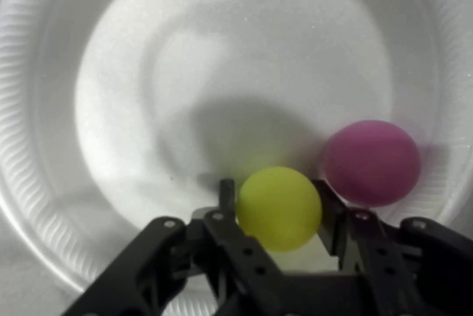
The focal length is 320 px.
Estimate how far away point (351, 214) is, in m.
0.127
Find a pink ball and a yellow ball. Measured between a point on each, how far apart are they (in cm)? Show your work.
Pink ball: pixel (372, 163), depth ≈ 14.8 cm
Yellow ball: pixel (279, 211), depth ≈ 14.6 cm
Gap in the image plane ≈ 4.8 cm
Depth gap = 14.8 - 14.6 = 0.2 cm
Straight-line distance = sqrt(gap in the image plane^2 + depth gap^2) = sqrt(4.8^2 + 0.2^2) = 4.8 cm
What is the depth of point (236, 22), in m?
0.142
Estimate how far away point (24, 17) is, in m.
0.131
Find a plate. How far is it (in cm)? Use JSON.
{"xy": [118, 131], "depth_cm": 15.6}
